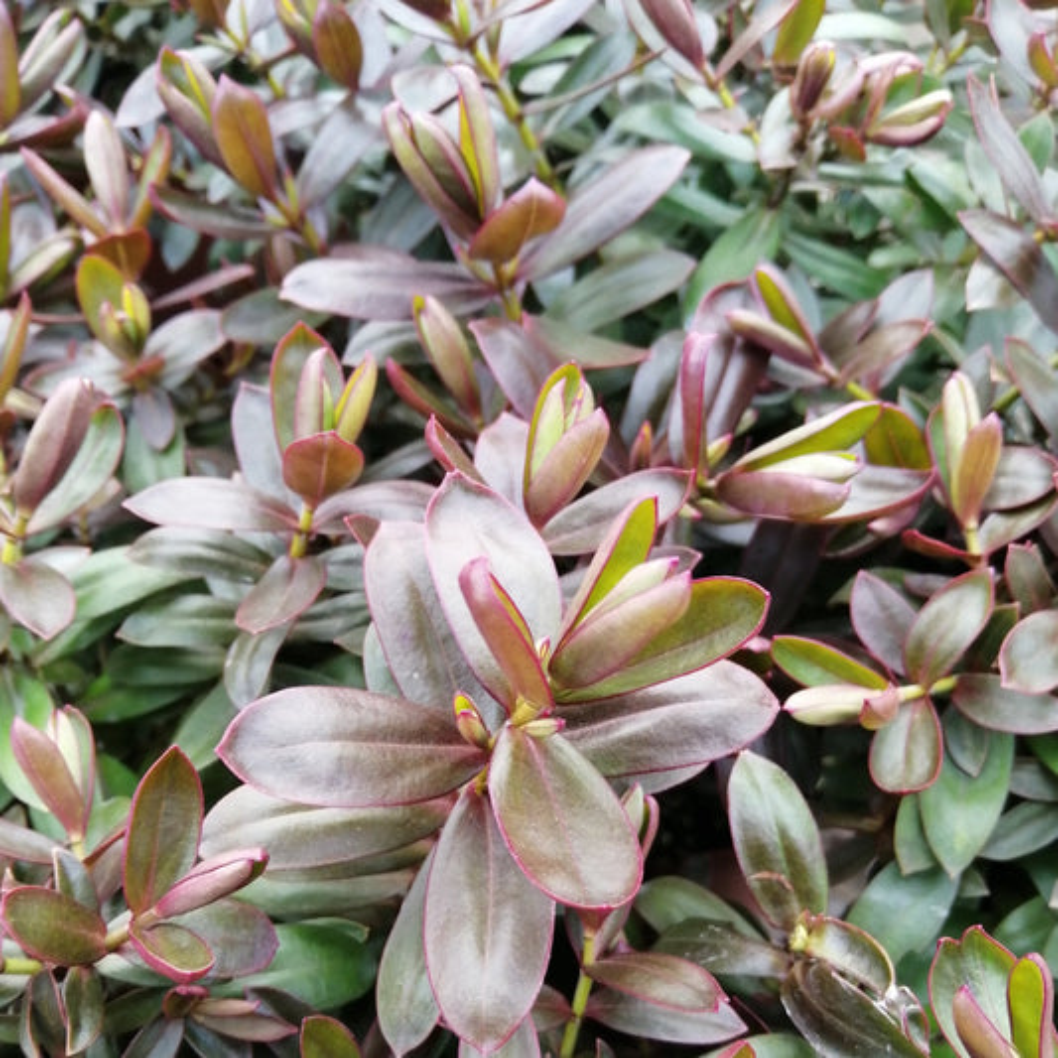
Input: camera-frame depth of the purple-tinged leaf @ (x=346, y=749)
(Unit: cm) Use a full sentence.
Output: The camera sees the purple-tinged leaf @ (x=346, y=749) at a depth of 32.0 centimetres.
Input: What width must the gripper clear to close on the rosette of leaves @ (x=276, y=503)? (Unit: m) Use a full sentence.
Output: The real width of the rosette of leaves @ (x=276, y=503) is roughly 0.060 metres.
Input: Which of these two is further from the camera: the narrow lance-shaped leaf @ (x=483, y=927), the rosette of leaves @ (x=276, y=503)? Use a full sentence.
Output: Given the narrow lance-shaped leaf @ (x=483, y=927) and the rosette of leaves @ (x=276, y=503), the farther one from the lens is the rosette of leaves.
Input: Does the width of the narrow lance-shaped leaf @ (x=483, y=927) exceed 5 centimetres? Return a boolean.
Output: False
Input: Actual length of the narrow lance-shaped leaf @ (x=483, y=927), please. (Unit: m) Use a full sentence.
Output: In real life, the narrow lance-shaped leaf @ (x=483, y=927) is about 0.049 metres long.
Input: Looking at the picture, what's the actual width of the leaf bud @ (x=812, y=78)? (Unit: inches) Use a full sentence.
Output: Edge to edge, the leaf bud @ (x=812, y=78) spans 0.3 inches.
